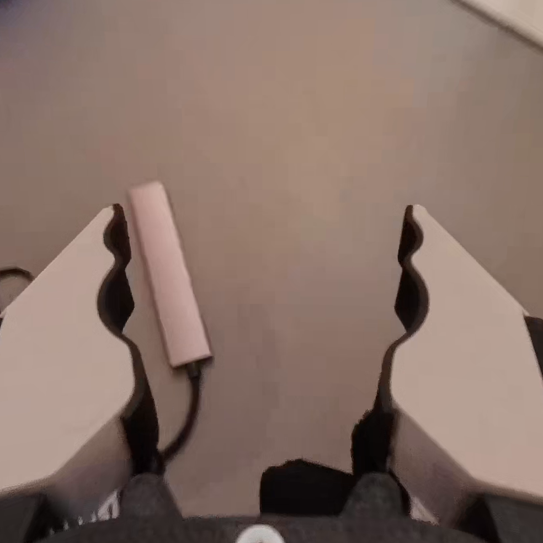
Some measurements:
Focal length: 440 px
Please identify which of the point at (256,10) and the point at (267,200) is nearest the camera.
the point at (267,200)
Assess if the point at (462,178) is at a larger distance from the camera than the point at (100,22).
no
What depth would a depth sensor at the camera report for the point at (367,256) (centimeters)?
24.7 cm
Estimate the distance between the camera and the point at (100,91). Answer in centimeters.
28.8 cm
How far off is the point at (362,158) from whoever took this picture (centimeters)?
26.8 cm
